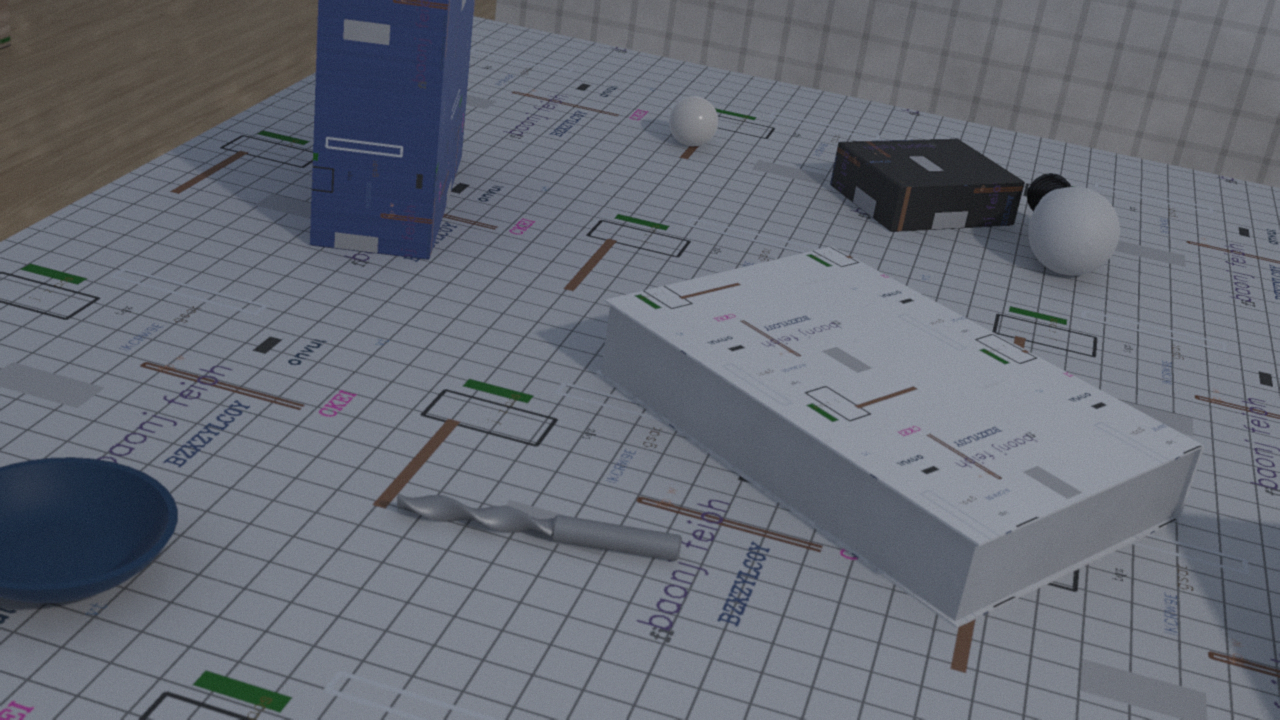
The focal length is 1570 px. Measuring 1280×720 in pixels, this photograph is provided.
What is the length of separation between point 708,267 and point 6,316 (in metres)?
0.333

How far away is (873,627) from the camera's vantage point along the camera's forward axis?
542mm

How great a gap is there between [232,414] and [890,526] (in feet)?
0.841

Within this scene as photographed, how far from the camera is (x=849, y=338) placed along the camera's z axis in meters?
0.661

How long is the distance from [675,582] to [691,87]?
57.6 cm

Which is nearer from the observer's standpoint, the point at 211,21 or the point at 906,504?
the point at 906,504

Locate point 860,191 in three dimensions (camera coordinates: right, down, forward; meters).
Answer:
(0.126, -0.096, 0.897)

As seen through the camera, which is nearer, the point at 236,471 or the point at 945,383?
the point at 236,471

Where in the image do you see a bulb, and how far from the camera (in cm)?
(1070,226), 82.1 cm

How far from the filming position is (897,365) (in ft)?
2.114

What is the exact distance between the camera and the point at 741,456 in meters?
0.619

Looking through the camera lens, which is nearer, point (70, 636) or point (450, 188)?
point (70, 636)

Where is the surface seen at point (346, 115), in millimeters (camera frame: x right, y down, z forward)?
(-136, -113, 727)

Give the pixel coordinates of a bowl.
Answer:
(78, 527)

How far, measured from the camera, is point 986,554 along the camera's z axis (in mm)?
542

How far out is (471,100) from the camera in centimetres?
97.9

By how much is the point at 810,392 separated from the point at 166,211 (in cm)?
35.0

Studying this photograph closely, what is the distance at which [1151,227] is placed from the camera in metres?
0.935

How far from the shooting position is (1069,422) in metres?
0.619
